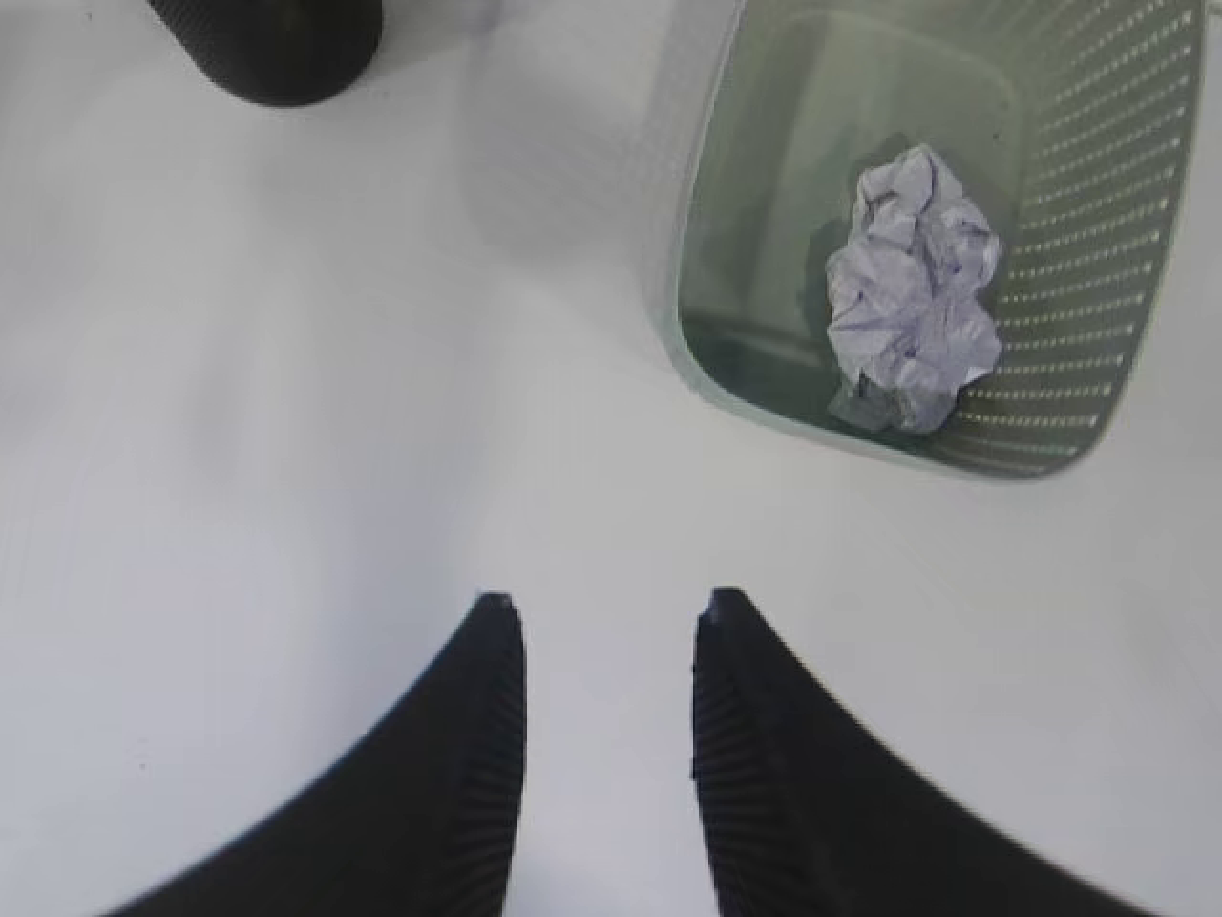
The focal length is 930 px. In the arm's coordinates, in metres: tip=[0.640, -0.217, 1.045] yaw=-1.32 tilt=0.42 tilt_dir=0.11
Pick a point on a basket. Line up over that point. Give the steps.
Basket: at (726, 363)
Spot straight below the gripper: (555, 479)
Gap right in the image ≈ 0.070 m
Gap up in the image ≈ 0.046 m
Image right, in the arm's axes = (cos(yaw), sin(yaw)) = (cos(-1.32), sin(-1.32)) = (0.248, -0.969)
Image up, in the arm's axes = (-sin(yaw), cos(yaw)) = (0.969, 0.248)
Move = gap right × image right + gap up × image up = 0.070 × (0.248, -0.969) + 0.046 × (0.969, 0.248) = (0.062, -0.056) m
Target = tip + move = (0.640, -0.217) + (0.062, -0.056) = (0.702, -0.273) m
Length of the move = √(0.062² + (-0.056)²) = 0.084 m
Lined up already (within 0.02 m)? 0.084 ≥ 0.02, so no
